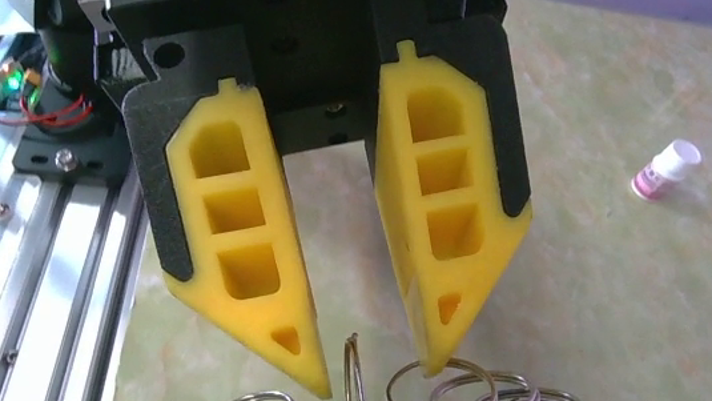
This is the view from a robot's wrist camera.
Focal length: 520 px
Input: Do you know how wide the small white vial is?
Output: 3 cm
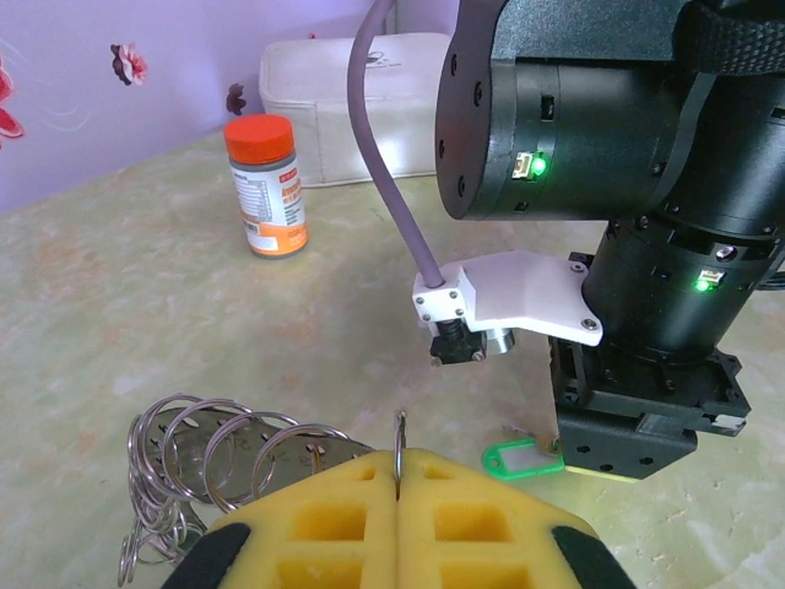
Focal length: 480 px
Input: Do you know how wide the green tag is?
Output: 2 cm
